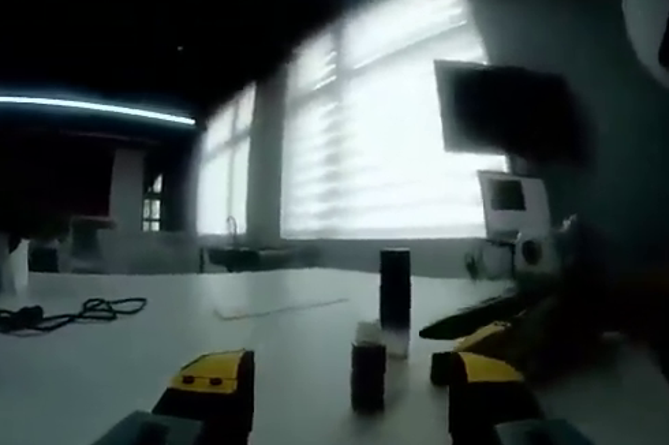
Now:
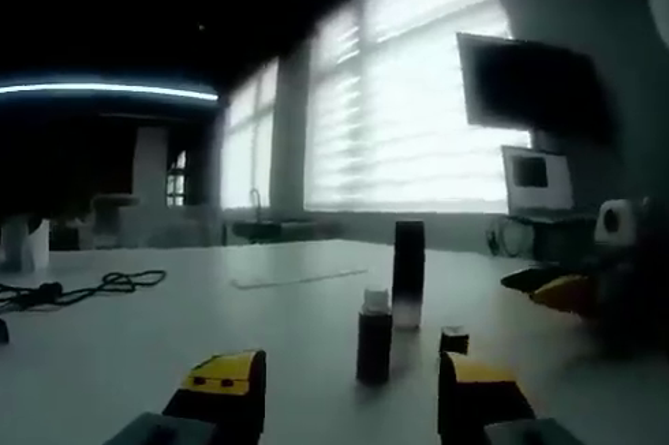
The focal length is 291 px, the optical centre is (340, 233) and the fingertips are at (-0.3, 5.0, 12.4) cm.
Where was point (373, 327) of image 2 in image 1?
[365, 357]
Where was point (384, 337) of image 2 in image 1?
[376, 368]
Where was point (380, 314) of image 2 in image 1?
[373, 345]
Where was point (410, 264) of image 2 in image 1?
[395, 292]
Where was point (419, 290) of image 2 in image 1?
[407, 318]
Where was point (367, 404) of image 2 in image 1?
[364, 434]
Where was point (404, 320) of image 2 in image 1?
[393, 348]
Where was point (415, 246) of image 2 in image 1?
[401, 275]
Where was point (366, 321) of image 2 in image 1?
[359, 352]
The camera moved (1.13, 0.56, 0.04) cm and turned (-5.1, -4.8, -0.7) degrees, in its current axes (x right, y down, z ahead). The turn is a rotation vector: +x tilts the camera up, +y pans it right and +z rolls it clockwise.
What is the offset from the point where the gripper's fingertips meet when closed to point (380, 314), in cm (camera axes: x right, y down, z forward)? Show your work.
Match in image 1: (373, 345)
Lens distortion: too large to triangulate
Estimated depth ~ 20.8 cm
Right of the camera ~ 2.9 cm
Down from the camera ~ 6.0 cm
Offset = (right, down, depth) - fingertips = (2.9, 6.0, 20.8) - (-0.3, 5.0, 12.4) = (3.2, 1.0, 8.4) cm
Between the fingers? no
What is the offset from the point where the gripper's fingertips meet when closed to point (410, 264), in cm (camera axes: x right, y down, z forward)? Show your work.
Match in image 1: (395, 292)
Lens distortion: small
Without the rotation = (395, 292) rotated by (5.1, 4.8, 0.7) degrees = (419, 267)
Shift in x = 419 - 410 = 9 px, too small to triangulate
Estimated depth ~ 30.7 cm
Right of the camera = (x - centre x) * depth / focal length = (410 - 340) * 30.7 / 291 = 7.4 cm
Down from the camera = (y - centre y) * depth / focal length = (264 - 233) * 30.7 / 291 = 3.3 cm
Offset = (right, down, depth) - fingertips = (7.4, 3.3, 30.7) - (-0.3, 5.0, 12.4) = (7.7, -1.7, 18.3) cm
Between the fingers? no
